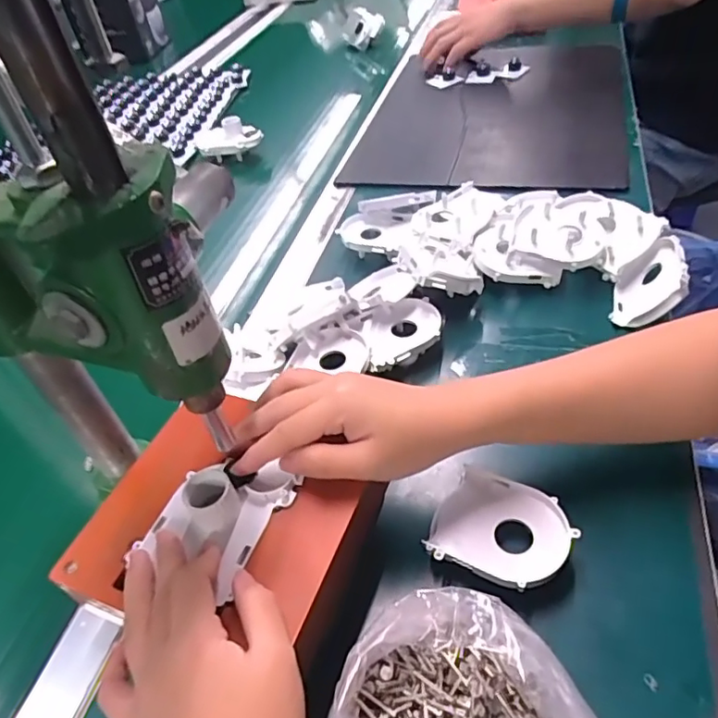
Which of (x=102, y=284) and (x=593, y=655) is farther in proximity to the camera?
(x=593, y=655)

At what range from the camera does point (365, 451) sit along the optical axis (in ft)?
1.04

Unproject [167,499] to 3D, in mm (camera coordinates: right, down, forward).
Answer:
(-117, 86, 346)

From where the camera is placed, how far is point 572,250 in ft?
1.67

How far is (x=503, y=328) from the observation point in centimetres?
51.0

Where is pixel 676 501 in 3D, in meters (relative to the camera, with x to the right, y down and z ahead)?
(0.210, 0.094, 0.372)

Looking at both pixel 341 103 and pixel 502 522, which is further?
pixel 341 103

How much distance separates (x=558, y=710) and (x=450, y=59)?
96.9 cm

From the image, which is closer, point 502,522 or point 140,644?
point 140,644

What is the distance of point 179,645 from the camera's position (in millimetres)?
242

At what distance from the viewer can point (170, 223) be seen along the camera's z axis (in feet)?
0.73

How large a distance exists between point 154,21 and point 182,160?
1.972 ft

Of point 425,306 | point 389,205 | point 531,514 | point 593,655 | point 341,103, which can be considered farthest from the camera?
point 341,103

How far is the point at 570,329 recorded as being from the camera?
1.631 feet

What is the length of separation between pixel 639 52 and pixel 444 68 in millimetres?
377

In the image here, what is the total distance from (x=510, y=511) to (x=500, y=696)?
0.15 metres

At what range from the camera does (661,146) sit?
1007 millimetres

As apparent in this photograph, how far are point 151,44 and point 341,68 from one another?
1.427 feet

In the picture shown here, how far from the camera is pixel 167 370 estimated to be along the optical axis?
25.2cm

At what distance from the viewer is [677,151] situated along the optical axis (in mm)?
1009

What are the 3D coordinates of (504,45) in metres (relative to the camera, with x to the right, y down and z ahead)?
(0.248, -0.532, 0.958)

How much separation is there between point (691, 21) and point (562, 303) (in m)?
0.78

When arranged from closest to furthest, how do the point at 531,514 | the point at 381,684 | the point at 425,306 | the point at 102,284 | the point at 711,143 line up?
the point at 102,284
the point at 381,684
the point at 531,514
the point at 425,306
the point at 711,143
